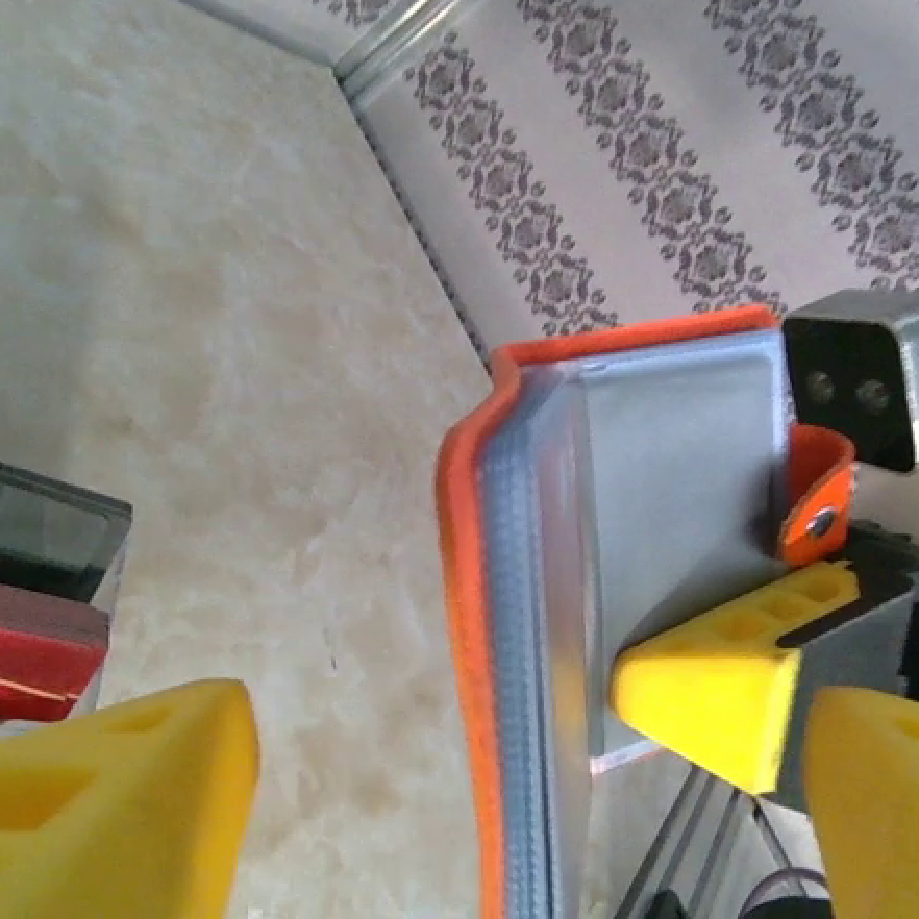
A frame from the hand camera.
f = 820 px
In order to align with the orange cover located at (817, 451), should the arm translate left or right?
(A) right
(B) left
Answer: A
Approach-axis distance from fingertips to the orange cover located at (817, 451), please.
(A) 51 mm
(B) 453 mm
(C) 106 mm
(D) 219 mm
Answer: C
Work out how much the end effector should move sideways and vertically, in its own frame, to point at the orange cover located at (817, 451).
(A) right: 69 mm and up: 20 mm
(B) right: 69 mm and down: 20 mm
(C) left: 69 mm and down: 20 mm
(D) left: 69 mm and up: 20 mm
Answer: B
